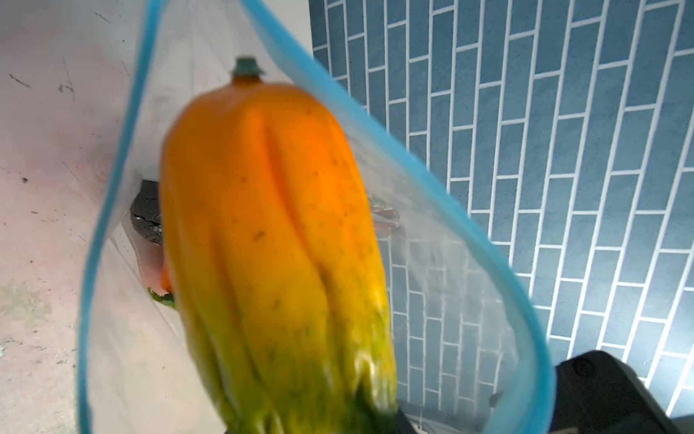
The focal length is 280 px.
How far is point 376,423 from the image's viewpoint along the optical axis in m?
0.067

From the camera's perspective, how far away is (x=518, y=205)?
591 mm

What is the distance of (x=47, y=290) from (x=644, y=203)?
79.7cm

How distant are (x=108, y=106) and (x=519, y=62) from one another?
60.9 centimetres

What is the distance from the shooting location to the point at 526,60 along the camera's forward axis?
54.5 cm

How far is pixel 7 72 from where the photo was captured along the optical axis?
169 millimetres

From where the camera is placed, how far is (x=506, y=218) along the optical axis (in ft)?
1.977

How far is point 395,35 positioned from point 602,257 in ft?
1.805

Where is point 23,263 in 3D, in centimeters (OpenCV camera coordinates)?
(-22.0, 2.8, 16.6)

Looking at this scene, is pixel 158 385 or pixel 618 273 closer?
pixel 158 385

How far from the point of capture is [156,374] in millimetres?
248

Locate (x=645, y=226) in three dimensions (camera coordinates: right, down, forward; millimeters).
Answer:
(505, 19, 537)

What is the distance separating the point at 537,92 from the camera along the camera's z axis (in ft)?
1.797

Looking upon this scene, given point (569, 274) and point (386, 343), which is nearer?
point (386, 343)

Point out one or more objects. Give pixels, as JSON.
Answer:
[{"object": "orange-to-green toy fruit", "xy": [274, 236]}]

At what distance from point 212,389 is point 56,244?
220 millimetres

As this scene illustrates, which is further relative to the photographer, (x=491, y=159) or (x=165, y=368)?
(x=491, y=159)

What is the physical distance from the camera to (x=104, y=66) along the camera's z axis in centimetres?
22.4
